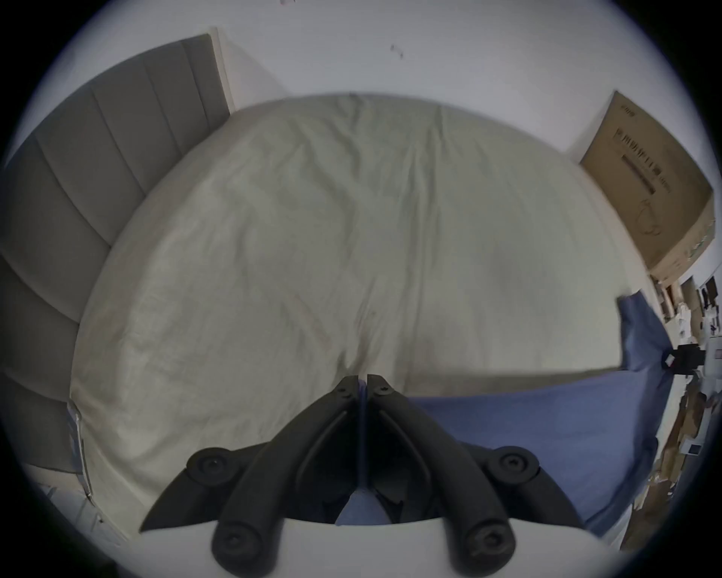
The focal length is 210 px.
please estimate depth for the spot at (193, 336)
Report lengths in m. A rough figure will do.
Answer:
roughly 0.16 m
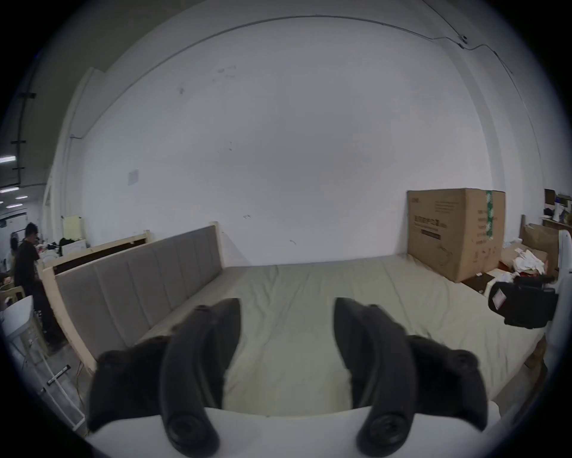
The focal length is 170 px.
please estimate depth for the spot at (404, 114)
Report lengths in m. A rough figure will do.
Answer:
roughly 0.96 m
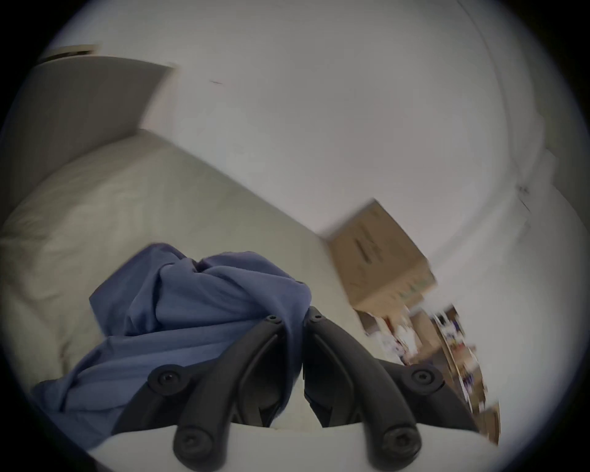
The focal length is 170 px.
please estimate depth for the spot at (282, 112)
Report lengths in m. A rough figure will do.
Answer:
roughly 0.75 m
